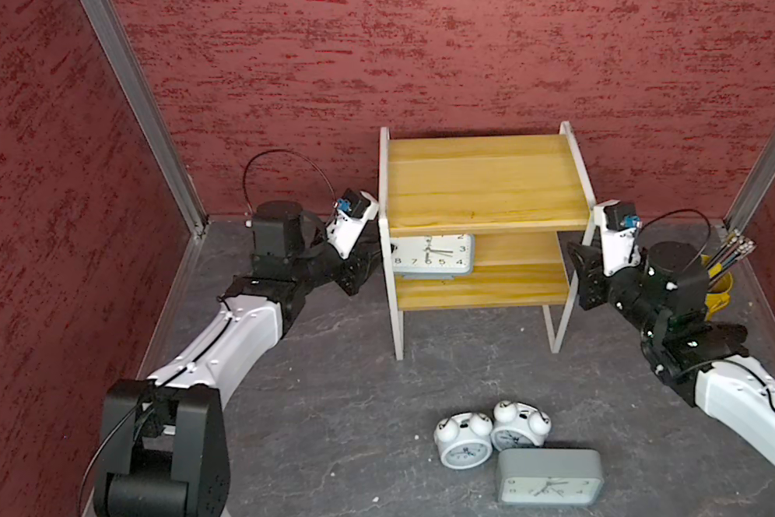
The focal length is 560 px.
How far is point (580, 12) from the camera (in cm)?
91.0
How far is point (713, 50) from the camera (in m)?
0.96
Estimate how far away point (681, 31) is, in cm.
93.9
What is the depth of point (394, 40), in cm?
94.5
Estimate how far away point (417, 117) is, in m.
1.07
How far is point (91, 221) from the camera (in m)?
0.91
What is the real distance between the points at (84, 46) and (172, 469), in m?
0.75
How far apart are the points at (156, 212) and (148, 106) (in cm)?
20.6
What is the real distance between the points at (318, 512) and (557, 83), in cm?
81.8
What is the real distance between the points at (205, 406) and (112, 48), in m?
0.75
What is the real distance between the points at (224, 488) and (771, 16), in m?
1.04
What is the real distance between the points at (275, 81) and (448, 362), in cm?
59.1
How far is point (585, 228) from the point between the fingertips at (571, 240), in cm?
5.3
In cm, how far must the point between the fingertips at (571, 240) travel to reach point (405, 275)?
27.4
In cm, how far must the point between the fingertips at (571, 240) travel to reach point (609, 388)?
31.3
